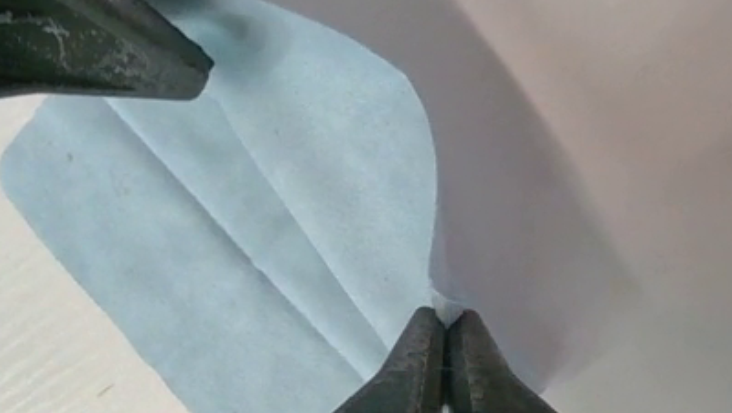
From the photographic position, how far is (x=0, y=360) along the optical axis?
21.6 cm

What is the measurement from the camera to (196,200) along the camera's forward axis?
0.20m

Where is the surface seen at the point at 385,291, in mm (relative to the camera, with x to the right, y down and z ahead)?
(5, 20, 182)

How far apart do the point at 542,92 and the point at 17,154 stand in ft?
0.44

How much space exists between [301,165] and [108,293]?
2.41 inches

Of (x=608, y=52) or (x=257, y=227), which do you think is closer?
(x=608, y=52)

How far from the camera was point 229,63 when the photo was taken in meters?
0.19

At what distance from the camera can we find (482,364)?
4.34 inches

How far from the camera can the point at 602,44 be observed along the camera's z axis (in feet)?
0.55

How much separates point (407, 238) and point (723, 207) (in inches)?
2.75

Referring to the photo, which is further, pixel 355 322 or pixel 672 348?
pixel 355 322

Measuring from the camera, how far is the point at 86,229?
207 millimetres

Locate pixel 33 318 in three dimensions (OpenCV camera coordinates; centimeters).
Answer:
(-8.5, 2.9, 21.2)

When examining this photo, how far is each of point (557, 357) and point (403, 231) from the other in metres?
0.04

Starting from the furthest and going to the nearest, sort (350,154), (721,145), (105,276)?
(105,276), (350,154), (721,145)

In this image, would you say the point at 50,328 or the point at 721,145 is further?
the point at 50,328

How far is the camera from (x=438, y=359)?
116mm

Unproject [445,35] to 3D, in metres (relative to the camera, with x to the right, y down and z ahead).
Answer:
(0.018, -0.039, 0.179)

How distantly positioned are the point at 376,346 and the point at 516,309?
3.4 centimetres

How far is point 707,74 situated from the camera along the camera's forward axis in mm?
162

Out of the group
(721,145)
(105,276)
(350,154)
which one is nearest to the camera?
(721,145)

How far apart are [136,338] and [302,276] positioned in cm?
4.8

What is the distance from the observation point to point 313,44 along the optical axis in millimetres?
187
